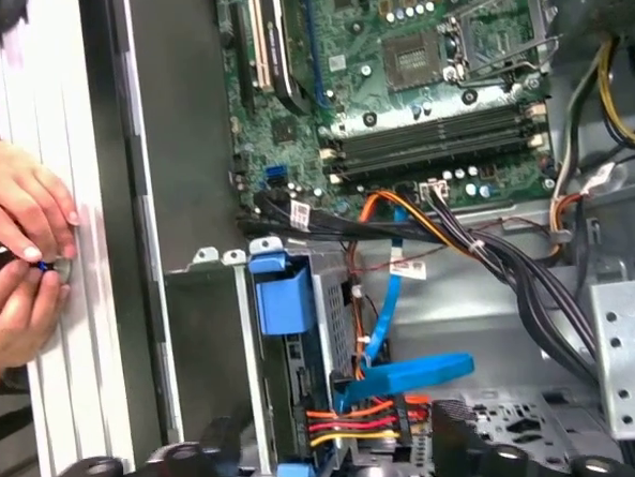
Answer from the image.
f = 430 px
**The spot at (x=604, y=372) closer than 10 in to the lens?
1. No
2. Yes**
2

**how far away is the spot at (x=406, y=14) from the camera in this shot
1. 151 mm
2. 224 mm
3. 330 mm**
3

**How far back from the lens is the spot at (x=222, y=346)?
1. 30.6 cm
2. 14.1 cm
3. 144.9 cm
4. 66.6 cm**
1

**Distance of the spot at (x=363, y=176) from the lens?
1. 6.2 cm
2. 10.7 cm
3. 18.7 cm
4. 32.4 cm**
4

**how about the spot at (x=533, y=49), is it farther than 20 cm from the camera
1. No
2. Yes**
2

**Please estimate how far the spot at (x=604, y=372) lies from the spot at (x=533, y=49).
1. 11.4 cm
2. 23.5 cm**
2

